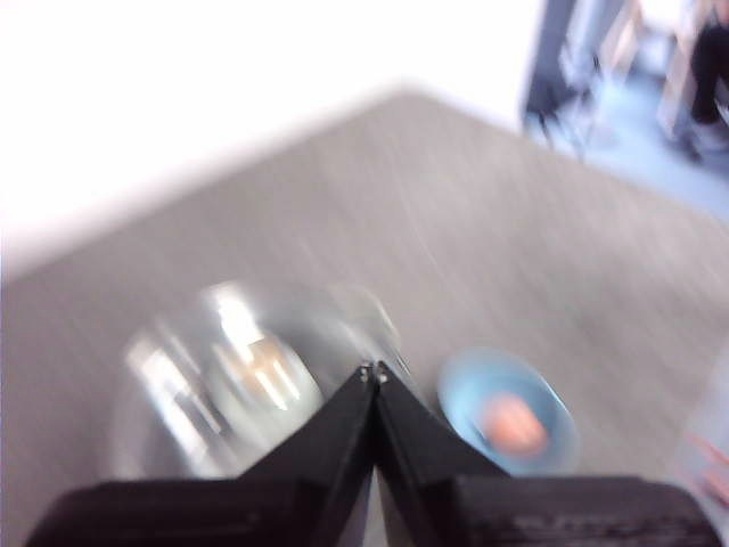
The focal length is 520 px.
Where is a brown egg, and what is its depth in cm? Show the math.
Position in the image: (513, 427)
Edges: (492, 443), (533, 413)
Apparent size = sqrt((533 - 492)^2 + (443 - 413)^2) = 51 px
Actual size ≈ 5.2 cm
Distance from the camera = focal length * actual size / apparent size = 520 * 5.2 / 51 = 53.0 cm
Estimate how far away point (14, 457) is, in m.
0.50
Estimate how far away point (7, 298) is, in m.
0.64
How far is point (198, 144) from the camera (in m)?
0.88
